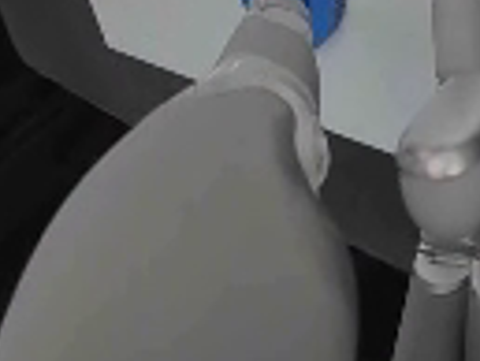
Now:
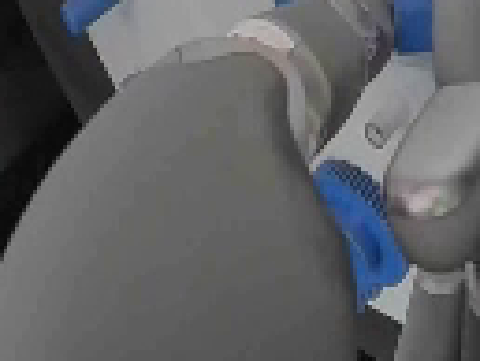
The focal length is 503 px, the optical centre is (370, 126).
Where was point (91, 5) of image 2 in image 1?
out of view
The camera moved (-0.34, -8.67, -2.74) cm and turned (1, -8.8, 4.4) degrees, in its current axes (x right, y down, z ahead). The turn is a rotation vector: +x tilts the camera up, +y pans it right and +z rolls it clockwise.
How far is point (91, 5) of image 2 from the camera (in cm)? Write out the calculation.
Match in image 1: out of view, so can't triangulate
Estimated depth ~ 22.9 cm
